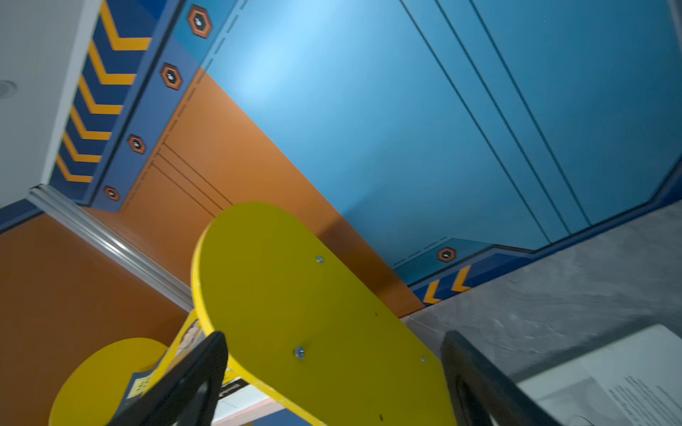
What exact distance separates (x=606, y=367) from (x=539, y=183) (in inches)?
11.26

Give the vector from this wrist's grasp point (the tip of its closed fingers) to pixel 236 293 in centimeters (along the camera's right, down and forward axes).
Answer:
(-8.7, 2.3, 12.3)

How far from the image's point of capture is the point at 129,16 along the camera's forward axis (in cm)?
43.6

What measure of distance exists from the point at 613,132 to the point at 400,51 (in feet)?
1.26

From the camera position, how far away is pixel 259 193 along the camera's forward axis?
58.2cm

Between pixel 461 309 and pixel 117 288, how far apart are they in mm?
947

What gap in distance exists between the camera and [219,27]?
1.384 ft

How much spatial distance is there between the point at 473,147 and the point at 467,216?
0.477 feet

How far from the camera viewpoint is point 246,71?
0.45 metres

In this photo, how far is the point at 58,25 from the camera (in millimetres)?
454

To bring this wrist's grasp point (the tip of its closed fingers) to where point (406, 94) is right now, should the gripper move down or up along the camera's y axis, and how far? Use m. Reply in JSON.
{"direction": "up", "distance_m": 0.238}

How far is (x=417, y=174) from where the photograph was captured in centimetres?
49.7

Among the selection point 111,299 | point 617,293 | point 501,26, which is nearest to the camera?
point 501,26

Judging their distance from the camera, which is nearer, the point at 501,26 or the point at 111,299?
the point at 501,26

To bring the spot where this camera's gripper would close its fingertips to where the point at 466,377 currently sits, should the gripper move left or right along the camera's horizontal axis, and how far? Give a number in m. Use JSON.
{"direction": "right", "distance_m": 0.044}

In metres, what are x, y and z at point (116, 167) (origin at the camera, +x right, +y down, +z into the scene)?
(-0.551, -0.094, 0.609)

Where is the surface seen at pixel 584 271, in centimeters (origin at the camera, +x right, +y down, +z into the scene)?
(48.0, 11.5, 45.6)

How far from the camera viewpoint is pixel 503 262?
562 mm

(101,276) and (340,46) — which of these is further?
(101,276)

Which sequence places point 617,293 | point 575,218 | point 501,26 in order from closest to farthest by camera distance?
point 501,26 → point 617,293 → point 575,218

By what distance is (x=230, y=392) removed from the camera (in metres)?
0.21

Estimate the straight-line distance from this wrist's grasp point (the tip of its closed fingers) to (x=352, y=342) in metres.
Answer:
0.23

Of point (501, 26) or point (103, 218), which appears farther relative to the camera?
point (103, 218)

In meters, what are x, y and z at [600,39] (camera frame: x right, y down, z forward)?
(0.393, -0.230, 0.352)

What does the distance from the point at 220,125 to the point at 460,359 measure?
557 mm

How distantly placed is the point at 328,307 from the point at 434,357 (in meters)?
0.29

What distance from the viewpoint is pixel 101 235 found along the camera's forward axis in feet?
2.35
